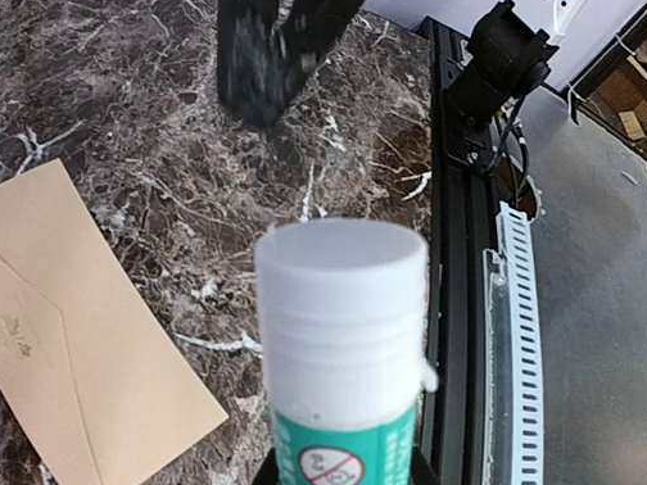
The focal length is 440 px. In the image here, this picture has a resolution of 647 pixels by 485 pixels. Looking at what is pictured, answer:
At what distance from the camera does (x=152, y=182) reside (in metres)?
0.306

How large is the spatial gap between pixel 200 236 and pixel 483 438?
260 mm

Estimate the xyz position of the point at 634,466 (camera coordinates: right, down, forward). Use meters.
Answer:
(0.326, 0.240, 0.343)

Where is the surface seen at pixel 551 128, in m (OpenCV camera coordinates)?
(0.340, -0.168, 0.583)

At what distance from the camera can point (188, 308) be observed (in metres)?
0.274

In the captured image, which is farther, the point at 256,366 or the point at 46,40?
the point at 46,40

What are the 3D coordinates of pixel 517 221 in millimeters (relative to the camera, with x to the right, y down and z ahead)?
(208, -22, 441)

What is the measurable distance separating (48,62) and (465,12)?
1.911 ft

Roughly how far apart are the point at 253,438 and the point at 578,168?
55.9 cm

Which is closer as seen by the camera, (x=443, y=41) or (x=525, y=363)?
(x=525, y=363)

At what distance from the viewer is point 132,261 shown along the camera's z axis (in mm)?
274

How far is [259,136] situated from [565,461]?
0.394m

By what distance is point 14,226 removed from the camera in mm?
245

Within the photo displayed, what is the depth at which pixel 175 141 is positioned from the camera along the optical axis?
331 mm

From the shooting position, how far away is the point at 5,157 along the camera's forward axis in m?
0.266

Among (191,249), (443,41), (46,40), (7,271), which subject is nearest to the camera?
(7,271)

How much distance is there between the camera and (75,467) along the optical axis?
19.9cm

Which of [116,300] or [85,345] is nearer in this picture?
[85,345]

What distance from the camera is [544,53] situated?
0.371 metres

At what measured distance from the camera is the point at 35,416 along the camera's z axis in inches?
7.97

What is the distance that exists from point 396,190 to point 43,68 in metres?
0.339

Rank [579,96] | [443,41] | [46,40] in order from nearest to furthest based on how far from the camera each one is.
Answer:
[46,40], [443,41], [579,96]

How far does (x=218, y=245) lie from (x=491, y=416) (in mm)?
246
